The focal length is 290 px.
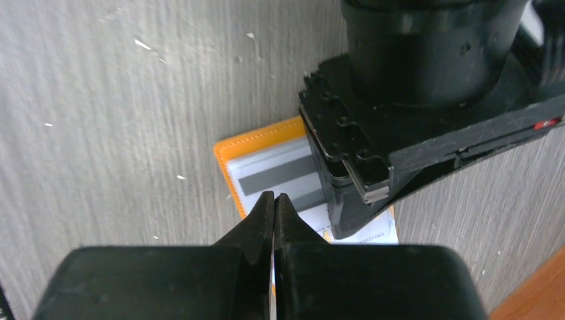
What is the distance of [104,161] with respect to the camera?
0.174 m

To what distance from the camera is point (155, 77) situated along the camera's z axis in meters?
0.159

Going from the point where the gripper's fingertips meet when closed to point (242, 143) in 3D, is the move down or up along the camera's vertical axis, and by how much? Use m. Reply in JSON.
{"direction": "up", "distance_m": 0.030}

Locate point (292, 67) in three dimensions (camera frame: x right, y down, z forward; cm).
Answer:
(0.8, -5.5, 16.5)

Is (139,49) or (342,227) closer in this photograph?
(139,49)

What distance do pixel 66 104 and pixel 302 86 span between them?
0.134 meters

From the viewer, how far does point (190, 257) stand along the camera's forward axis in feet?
0.109

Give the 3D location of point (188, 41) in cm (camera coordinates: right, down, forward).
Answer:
(-4.9, -6.6, 15.4)

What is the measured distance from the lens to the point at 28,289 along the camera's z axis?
0.201m

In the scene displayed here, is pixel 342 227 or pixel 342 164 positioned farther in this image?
pixel 342 227

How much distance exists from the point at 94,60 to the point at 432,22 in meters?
0.160

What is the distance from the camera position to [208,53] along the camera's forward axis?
15.8 cm

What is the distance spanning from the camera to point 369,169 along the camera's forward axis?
0.338 feet

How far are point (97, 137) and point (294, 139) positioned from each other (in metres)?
0.116

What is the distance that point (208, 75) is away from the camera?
0.162 meters

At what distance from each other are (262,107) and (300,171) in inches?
1.78

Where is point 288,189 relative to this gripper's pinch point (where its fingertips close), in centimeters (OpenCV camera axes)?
(0.9, -0.2, 3.1)

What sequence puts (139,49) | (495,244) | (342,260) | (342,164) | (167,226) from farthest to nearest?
(495,244), (167,226), (139,49), (342,164), (342,260)

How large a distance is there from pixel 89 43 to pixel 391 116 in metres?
0.154

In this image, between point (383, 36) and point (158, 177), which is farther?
point (158, 177)

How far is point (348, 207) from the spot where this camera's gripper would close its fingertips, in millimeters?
40

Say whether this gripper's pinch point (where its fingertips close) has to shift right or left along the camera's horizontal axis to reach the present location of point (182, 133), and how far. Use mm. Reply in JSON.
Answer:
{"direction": "left", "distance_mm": 55}

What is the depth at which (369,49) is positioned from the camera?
10.0 cm

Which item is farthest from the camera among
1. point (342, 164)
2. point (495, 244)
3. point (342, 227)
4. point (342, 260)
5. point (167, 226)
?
point (495, 244)

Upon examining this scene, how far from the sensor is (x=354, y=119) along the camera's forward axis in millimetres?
115

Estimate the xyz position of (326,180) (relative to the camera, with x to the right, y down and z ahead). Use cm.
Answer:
(2.3, 0.8, 13.7)

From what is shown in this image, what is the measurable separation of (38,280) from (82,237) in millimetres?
49
